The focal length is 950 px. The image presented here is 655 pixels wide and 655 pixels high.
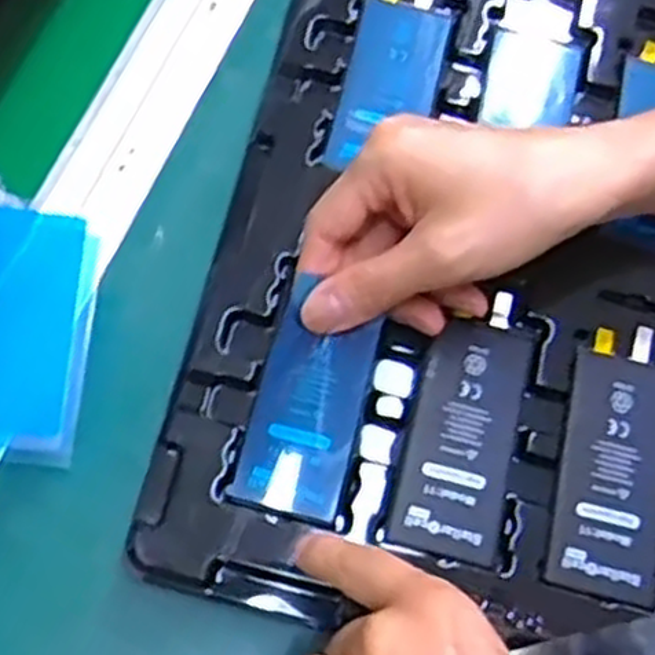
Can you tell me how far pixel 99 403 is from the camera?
398 millimetres

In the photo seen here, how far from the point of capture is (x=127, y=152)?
0.439m

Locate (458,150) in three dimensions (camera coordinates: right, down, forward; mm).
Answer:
(48, -64, 344)

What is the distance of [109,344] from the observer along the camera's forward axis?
1.332 ft

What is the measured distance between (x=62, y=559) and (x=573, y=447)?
21.0 cm

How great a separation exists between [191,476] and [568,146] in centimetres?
18.8

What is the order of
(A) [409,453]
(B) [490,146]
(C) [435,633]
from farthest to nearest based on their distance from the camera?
1. (A) [409,453]
2. (B) [490,146]
3. (C) [435,633]

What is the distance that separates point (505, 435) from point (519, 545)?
1.69 inches

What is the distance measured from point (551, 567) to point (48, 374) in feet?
0.676

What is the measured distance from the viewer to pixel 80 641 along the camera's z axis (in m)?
0.374

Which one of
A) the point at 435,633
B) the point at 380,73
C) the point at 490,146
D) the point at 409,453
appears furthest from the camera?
the point at 380,73

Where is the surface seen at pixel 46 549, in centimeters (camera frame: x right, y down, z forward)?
(-11.3, 8.9, 38.1)

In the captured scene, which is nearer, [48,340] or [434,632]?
[434,632]

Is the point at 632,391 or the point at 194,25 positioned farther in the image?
the point at 194,25

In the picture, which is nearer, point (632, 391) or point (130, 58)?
point (632, 391)

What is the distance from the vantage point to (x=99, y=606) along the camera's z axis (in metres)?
0.376

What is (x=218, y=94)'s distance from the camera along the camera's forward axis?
449 mm

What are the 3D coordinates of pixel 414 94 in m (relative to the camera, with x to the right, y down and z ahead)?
(0.039, -0.105, 0.427)

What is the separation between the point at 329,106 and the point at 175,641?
239 millimetres

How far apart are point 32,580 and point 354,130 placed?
234mm

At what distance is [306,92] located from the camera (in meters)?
0.430

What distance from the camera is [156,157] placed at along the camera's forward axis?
1.418 ft

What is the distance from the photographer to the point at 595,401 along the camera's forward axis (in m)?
0.389
